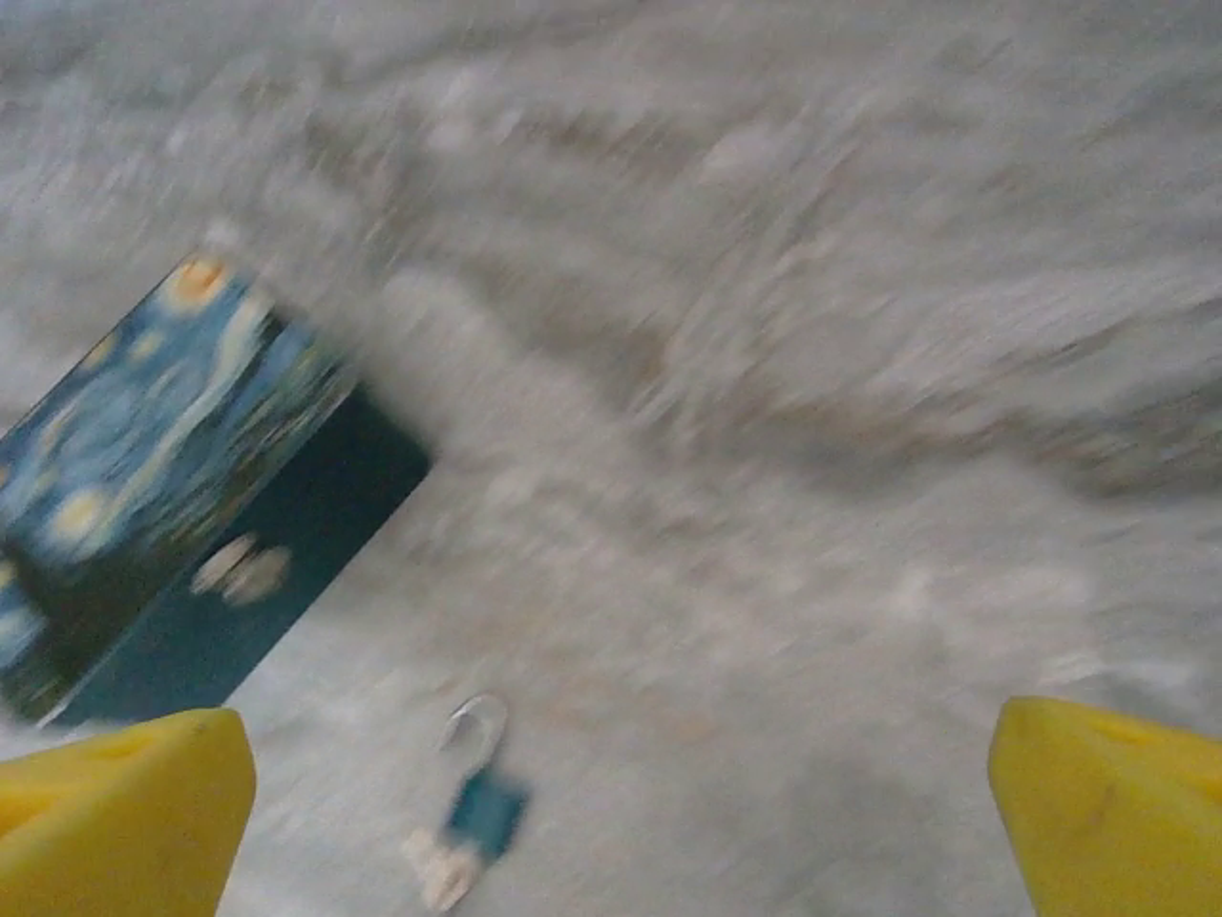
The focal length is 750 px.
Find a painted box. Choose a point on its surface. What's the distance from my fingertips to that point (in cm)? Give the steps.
Where the fingertips would meet: pixel (622, 741), depth ≈ 9.4 cm
Painted box: pixel (210, 467), depth ≈ 28.0 cm
Ahead = object depth - fingertip depth = 28.0 - 9.4 = 18.6 cm
Right of the fingertips ≈ -15.4 cm
Down from the fingertips ≈ -3.2 cm
Straight-line distance = √(ahead² + right² + down²) = √(18.6² + (-15.4)² + (-3.2)²) = 24.4 cm
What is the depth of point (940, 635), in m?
0.26
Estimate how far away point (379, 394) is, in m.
0.37
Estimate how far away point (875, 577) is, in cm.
27.6
